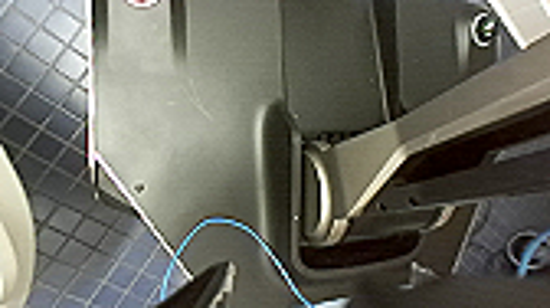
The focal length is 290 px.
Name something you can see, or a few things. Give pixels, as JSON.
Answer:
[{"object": "blue cable", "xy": [214, 221]}]

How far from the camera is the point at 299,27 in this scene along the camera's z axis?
1.436 feet

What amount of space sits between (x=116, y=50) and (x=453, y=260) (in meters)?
0.57

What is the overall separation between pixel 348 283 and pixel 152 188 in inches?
11.59

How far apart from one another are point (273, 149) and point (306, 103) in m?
0.10

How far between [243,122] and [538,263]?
1245mm

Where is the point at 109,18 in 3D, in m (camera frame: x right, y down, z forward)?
(-0.174, -0.157, 0.317)

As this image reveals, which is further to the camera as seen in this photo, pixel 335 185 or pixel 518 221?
pixel 518 221

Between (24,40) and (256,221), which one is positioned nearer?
(256,221)

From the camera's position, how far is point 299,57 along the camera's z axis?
0.43m

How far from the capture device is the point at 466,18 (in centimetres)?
48.9

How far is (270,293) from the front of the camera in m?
0.38

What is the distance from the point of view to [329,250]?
16.34 inches

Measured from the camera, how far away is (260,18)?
1.234 feet

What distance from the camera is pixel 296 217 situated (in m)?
0.35

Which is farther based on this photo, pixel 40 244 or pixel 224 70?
pixel 40 244

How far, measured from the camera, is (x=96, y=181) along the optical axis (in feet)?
1.08

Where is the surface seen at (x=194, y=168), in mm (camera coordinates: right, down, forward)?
(-90, 8, 349)
